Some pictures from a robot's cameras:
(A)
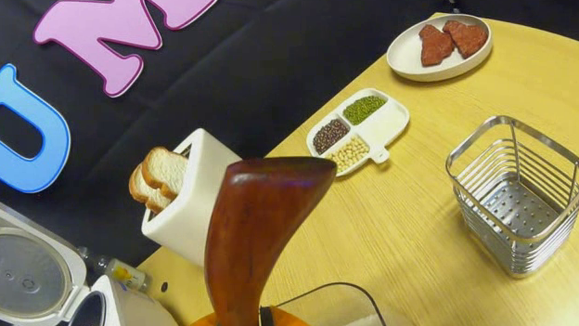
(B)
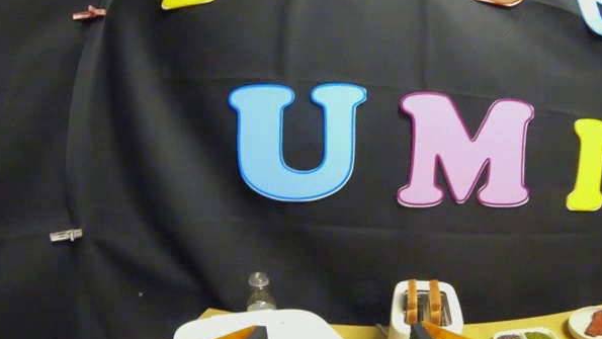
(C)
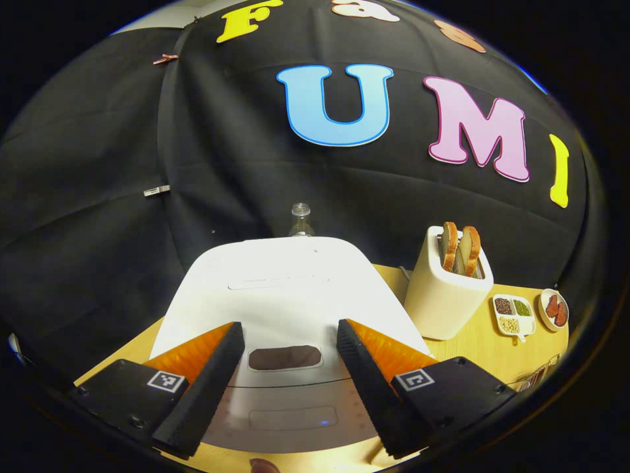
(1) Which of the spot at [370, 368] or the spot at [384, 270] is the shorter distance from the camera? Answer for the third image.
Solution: the spot at [370, 368]
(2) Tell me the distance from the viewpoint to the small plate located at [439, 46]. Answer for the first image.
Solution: about 42.7 centimeters
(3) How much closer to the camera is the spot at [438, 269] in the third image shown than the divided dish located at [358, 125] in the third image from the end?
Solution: 16.5 centimeters
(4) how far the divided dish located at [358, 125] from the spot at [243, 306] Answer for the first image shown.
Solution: about 40.5 centimeters
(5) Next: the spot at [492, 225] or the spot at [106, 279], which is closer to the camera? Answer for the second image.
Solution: the spot at [492, 225]
